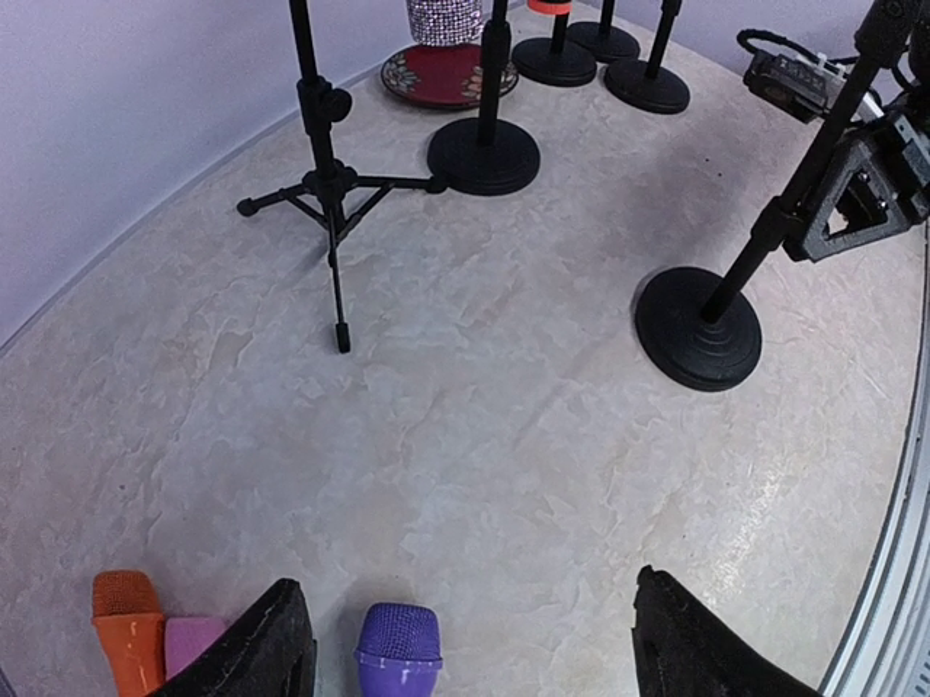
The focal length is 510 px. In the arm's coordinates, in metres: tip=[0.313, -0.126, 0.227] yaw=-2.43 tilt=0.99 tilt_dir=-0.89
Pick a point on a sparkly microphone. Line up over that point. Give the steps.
Sparkly microphone: at (398, 657)
Spot straight below the gripper: (461, 618)
Error right in the image ≈ -0.033 m
Error up in the image ≈ -0.022 m
Image right, in the arm's axes = (cos(yaw), sin(yaw)) = (cos(-2.43), sin(-2.43)) = (-0.757, -0.653)
Image up, in the arm's axes = (-sin(yaw), cos(yaw)) = (0.653, -0.757)
Move = error right × image right + error up × image up = -0.033 × (-0.757, -0.653) + (-0.022) × (0.653, -0.757) = (0.011, 0.038) m
Goal = tip + move = (0.313, -0.126) + (0.011, 0.038) = (0.324, -0.088) m
Length of the move = √(0.011² + 0.038²) = 0.040 m
Lined up to begin with (within 0.02 m)? 0.040 ≥ 0.02, so no
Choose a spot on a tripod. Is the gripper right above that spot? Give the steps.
Tripod: at (324, 105)
Spot straight below the gripper: (461, 618)
Error right in the image ≈ -0.083 m
Error up in the image ≈ 0.273 m
Image right, in the arm's axes = (cos(yaw), sin(yaw)) = (cos(-2.43), sin(-2.43)) = (-0.757, -0.653)
Image up, in the arm's axes = (-sin(yaw), cos(yaw)) = (0.653, -0.757)
Move = error right × image right + error up × image up = -0.083 × (-0.757, -0.653) + 0.273 × (0.653, -0.757) = (0.241, -0.152) m
Goal = tip + move = (0.313, -0.126) + (0.241, -0.152) = (0.554, -0.278) m
Length of the move = √(0.241² + (-0.152)²) = 0.285 m
Lined up (within 0.02 m)? 0.285 ≥ 0.02, so no
